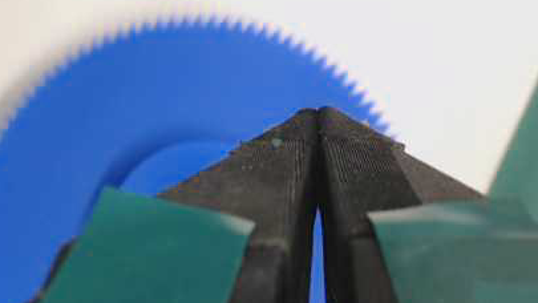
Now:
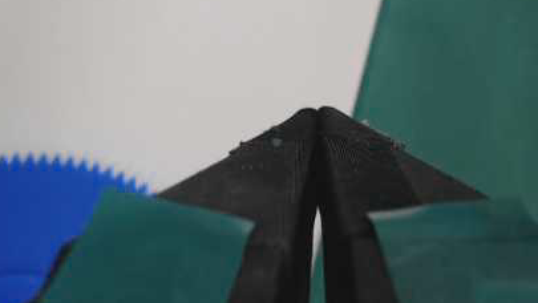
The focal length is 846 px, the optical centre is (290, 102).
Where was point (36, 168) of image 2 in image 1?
[246, 39]
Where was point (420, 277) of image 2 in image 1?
on the gripper
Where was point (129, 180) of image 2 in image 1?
[331, 67]
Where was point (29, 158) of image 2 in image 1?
[240, 28]
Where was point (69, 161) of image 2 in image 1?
[278, 38]
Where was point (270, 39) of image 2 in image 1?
out of view
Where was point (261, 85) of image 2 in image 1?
out of view
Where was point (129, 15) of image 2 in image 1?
out of view
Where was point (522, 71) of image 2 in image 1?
out of view
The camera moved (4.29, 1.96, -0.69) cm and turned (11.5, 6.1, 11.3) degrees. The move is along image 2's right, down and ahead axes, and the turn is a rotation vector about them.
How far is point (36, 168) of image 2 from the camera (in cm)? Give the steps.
In image 1: (246, 39)
Lens distortion: small
Without the rotation = (246, 39) rotated by (-11.5, -6.1, -11.3) degrees = (160, 228)
Shift in x = 160 - 36 = 124 px
Pixels from centre = 160 - 290 = -130 px
Depth = (focal length × move right - pixels from centre × move ahead) / shift = (846 × 4.29 - (-130) × (-0.69)) / 124 = (3629.34 - 89.7) / 124 = 3539.64 / 124 = 28.5 cm
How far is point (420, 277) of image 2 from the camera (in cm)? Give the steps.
In image 1: it moves with the camera, so can't triangulate
Depth by eye ≈ 7.6 cm
